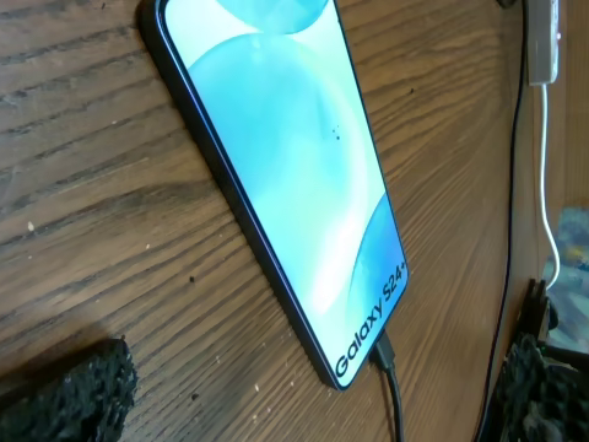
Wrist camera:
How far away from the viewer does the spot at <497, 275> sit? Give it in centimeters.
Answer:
~39.4 centimeters.
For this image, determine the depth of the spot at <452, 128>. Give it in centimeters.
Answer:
~26.8 centimeters.
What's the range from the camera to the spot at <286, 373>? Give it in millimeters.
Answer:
~149 millimeters.
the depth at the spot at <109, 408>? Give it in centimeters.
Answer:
~9.0 centimeters.
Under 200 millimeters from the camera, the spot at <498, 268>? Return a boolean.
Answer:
False
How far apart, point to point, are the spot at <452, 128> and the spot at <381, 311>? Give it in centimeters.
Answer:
~15.1 centimeters.
